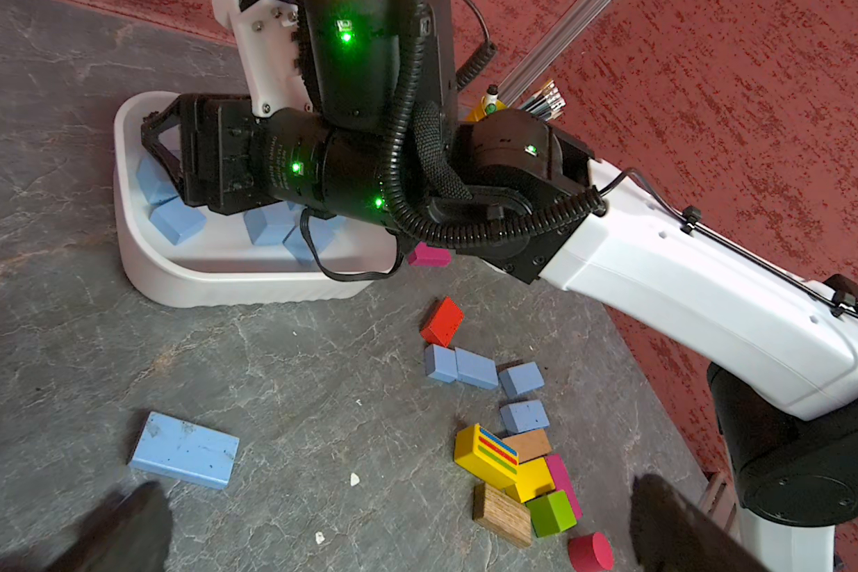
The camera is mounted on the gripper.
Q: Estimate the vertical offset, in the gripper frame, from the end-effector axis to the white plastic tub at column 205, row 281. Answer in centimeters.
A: down 7.8 centimeters
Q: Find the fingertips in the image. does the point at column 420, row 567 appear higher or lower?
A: lower
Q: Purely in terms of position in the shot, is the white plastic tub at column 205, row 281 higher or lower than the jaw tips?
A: higher
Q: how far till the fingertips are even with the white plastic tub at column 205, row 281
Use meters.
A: 0.203 meters
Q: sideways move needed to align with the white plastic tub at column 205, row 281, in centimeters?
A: left 13.0 centimeters
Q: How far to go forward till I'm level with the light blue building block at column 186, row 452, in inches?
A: 5.7 inches
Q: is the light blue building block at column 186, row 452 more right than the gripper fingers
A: no
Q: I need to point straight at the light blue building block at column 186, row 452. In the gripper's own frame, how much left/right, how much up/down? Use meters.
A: left 0.136 meters; down 0.162 meters
